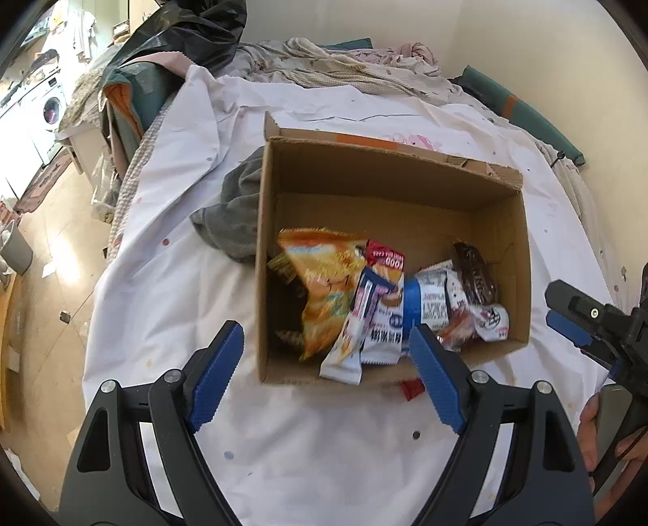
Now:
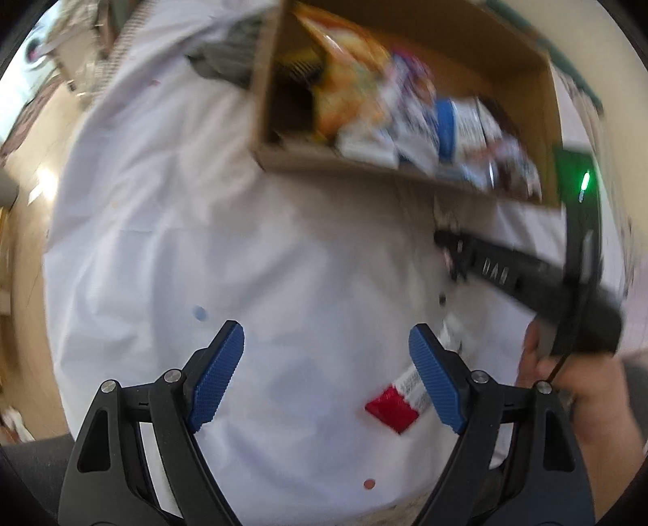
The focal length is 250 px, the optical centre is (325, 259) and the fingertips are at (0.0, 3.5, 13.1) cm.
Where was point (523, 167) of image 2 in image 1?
[483, 328]
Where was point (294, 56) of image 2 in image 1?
[281, 263]
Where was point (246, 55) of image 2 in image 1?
[243, 232]
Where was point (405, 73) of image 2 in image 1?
[370, 295]
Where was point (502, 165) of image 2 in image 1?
[461, 336]
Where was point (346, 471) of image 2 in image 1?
out of view
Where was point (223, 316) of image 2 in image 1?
[246, 458]
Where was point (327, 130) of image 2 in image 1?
[312, 350]
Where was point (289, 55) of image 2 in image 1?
[277, 262]
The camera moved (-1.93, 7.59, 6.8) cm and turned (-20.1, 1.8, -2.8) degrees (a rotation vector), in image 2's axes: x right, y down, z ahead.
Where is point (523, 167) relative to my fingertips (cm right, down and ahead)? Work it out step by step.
Same point in image 1: (483, 328)
Lens distortion: too large to triangulate
Estimated depth ~ 15.5 cm
Right of the camera ~ 17.3 cm
Down from the camera ~ -8.0 cm
From the fingertips = (right, down, depth) - fingertips = (17.3, -8.0, 15.5) - (0.0, 3.5, 13.1) = (17.3, -11.5, 2.4) cm
Between the fingers? no
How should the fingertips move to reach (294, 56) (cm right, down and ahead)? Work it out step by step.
Same point in image 1: (281, 263)
Lens distortion: too large to triangulate
Estimated depth ~ 14.4 cm
Right of the camera ~ -2.4 cm
Down from the camera ~ -15.7 cm
From the fingertips = (right, down, depth) - fingertips = (-2.4, -15.7, 14.4) - (0.0, 3.5, 13.1) = (-2.4, -19.2, 1.3) cm
Between the fingers? no
